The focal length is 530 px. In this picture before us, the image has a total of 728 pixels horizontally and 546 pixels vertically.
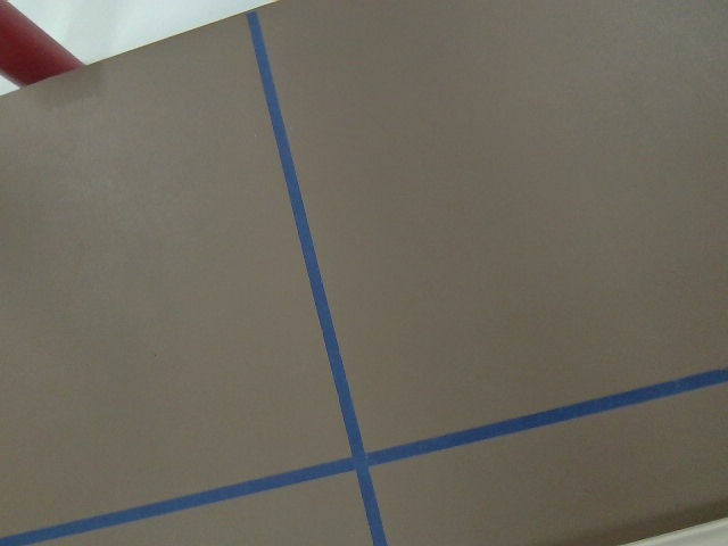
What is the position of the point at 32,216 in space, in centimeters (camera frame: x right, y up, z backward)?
(-29.5, 5.3, -46.8)

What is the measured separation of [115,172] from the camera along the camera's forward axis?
46.3cm

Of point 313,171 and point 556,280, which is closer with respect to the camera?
point 556,280

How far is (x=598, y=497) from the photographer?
368 millimetres

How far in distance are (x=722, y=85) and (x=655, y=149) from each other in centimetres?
7.2

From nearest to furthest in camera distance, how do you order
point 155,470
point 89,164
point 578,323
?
point 578,323, point 155,470, point 89,164

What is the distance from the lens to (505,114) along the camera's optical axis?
1.382 feet

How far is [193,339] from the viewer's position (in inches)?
16.87

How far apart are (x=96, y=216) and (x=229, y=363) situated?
0.585 ft

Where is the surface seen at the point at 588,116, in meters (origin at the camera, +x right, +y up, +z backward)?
(0.174, 0.124, -0.411)

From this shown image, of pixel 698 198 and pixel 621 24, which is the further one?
pixel 621 24

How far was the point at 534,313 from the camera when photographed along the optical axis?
15.50 inches

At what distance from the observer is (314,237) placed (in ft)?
1.403

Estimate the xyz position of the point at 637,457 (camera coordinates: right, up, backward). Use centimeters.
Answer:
(19.1, -12.7, -36.8)

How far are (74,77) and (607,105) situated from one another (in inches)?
18.25

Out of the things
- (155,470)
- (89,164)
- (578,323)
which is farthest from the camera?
(89,164)

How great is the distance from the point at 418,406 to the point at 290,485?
11.3 centimetres

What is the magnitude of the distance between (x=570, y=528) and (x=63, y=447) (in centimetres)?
39.6

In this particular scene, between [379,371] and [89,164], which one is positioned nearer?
[379,371]

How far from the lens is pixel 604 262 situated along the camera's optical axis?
0.392 m

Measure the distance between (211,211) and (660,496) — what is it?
0.400 meters

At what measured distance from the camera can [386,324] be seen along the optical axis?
40.8 centimetres

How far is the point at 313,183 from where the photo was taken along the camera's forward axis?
0.435 m
